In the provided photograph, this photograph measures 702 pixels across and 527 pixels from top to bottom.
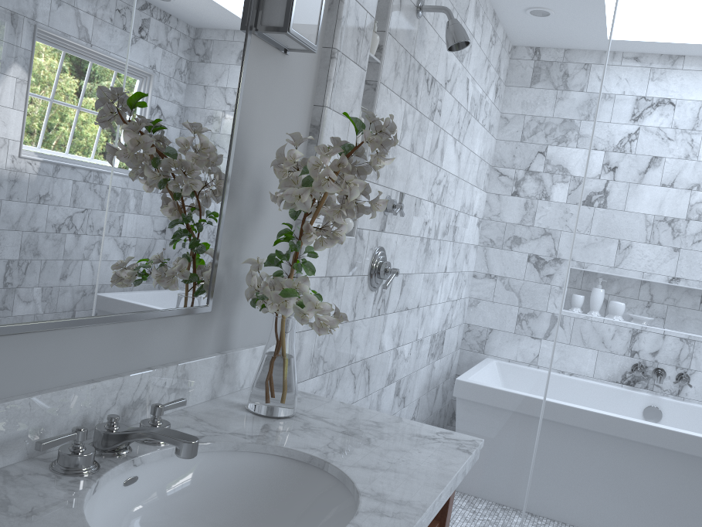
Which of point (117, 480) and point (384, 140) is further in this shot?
point (384, 140)

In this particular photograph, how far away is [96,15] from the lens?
112cm

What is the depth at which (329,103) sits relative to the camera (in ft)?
6.33

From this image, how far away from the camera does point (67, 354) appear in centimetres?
122

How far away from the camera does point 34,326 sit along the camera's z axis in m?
1.10

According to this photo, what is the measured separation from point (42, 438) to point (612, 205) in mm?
5556

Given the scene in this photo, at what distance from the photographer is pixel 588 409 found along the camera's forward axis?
461 cm

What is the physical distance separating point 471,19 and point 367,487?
5743 mm

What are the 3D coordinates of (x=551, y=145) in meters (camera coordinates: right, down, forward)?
(1.86, -1.09, 6.36)

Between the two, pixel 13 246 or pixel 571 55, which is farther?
pixel 571 55

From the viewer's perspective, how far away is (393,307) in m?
5.08

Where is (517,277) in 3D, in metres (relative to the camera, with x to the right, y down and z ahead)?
(1.46, 0.13, 5.99)

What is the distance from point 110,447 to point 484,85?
579cm

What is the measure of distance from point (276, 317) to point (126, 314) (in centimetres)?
39

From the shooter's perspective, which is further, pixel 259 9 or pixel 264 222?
pixel 264 222

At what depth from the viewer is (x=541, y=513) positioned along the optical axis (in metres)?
4.51

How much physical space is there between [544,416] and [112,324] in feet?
12.9

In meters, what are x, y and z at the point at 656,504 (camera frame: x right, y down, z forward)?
(1.91, 1.51, 4.24)

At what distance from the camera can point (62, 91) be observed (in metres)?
1.08

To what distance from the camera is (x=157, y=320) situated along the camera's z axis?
1.44 metres

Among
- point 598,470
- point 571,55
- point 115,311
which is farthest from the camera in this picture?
point 571,55

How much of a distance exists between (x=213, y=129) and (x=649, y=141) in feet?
17.9

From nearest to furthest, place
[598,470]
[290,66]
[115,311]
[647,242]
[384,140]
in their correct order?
[115,311]
[384,140]
[290,66]
[598,470]
[647,242]
